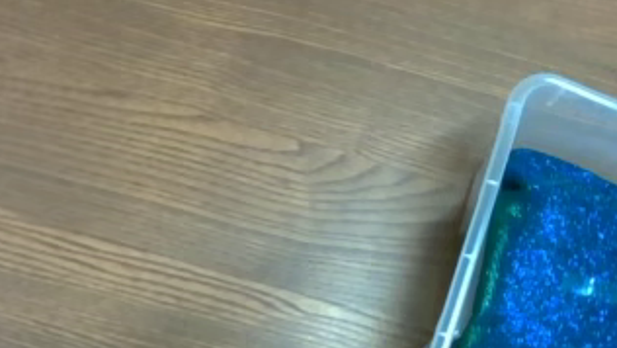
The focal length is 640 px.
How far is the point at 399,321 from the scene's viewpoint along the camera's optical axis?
49.7 centimetres

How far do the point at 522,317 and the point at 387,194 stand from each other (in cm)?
18.3

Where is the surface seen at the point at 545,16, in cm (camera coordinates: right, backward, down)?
(22.1, -58.2, -14.6)

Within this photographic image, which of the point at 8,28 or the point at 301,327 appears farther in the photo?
the point at 8,28

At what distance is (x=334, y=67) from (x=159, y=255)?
0.707 ft

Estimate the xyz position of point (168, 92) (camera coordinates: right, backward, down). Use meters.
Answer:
(-0.114, -0.549, -0.066)

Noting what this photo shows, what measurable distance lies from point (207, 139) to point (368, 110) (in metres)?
0.136

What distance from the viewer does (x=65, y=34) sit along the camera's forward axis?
56.3cm

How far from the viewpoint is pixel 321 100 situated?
55.1 centimetres

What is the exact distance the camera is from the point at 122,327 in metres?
0.493

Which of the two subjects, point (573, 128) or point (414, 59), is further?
point (414, 59)

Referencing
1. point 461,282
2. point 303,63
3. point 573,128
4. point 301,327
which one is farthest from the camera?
point 303,63

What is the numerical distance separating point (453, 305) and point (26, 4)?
43.7 centimetres

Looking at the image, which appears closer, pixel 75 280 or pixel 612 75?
pixel 75 280

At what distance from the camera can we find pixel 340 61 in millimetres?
562

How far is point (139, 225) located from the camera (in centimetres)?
51.6

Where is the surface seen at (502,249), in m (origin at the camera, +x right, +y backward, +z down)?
(0.123, -0.388, 0.047)

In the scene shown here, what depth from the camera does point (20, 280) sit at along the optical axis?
0.503 meters

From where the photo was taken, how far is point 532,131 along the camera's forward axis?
451mm

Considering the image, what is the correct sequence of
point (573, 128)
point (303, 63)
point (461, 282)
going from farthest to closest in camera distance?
point (303, 63) > point (573, 128) > point (461, 282)

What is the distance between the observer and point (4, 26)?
1.850 ft

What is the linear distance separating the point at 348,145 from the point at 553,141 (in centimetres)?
16.8

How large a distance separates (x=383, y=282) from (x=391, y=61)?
0.639ft
